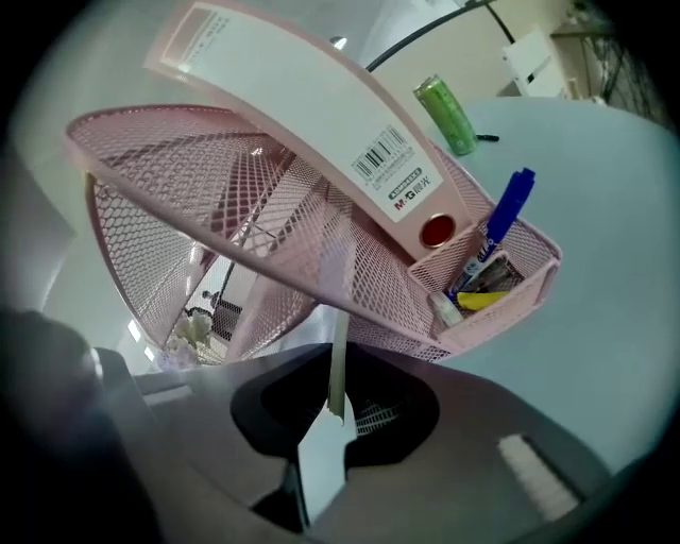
So how far away from us is the thin pale notebook at (337, 356) in this picture? Tell me briefly. It's roughly 9.8 centimeters from the lens.
How far would I have to move to get from point (426, 252) to the thin pale notebook at (337, 356) in a straight line? Tell me briefly. Estimated: 10.3 centimeters.
Identify whichever of point (402, 224) and point (387, 162) lies farther from the camera. Tell me briefly. Point (402, 224) is the farther one.
Which is nearest the camera out of point (427, 287) and point (440, 182)? Tell me briefly. point (440, 182)
